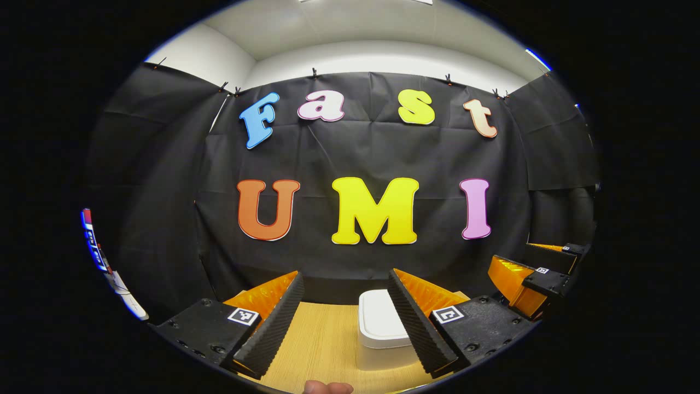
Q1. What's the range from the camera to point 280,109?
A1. I'd estimate 0.692 m.

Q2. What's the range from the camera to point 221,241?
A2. I'd estimate 0.559 m.

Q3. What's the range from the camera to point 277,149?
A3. I'd estimate 0.657 m.

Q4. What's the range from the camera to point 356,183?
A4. I'd estimate 0.614 m.

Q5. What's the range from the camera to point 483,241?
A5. I'd estimate 0.517 m.

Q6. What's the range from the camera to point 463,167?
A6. I'd estimate 0.590 m.

